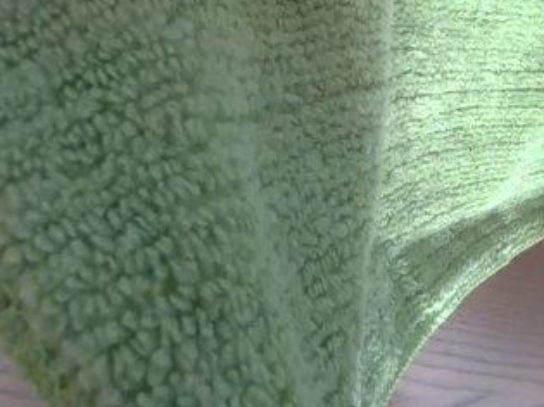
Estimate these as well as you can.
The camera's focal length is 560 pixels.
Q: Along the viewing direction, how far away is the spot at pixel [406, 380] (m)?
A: 0.300
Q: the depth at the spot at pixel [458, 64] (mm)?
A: 207
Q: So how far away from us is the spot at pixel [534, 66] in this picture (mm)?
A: 231
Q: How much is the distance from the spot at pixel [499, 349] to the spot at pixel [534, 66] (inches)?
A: 7.3
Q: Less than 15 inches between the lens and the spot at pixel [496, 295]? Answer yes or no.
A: yes
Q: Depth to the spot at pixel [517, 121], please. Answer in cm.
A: 23.6
